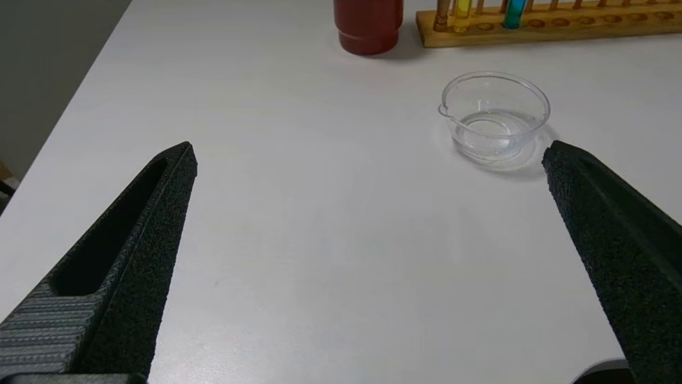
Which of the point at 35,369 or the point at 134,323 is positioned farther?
the point at 134,323

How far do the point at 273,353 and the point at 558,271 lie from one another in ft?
0.658

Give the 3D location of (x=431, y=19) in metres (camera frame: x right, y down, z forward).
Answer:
(0.107, -0.203, 0.521)

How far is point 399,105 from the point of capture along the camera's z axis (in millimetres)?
439

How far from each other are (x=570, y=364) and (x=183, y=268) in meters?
0.263

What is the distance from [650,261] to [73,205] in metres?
0.408

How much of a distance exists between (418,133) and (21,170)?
98.8cm

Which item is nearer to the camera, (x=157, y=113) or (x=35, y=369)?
(x=35, y=369)

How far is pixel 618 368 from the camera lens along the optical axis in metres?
0.273

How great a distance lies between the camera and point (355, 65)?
48.4 centimetres

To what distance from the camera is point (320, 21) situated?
54.8cm

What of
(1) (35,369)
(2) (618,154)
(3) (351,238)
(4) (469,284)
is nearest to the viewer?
(1) (35,369)

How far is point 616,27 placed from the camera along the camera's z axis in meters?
0.490

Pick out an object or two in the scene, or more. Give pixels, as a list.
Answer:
- clear glass container [495,116]

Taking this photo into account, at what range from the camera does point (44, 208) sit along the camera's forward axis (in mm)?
377

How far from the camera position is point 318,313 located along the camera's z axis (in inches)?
11.94

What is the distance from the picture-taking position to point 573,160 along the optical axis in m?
0.111

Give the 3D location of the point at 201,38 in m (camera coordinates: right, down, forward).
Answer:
(-0.171, -0.188, 0.540)
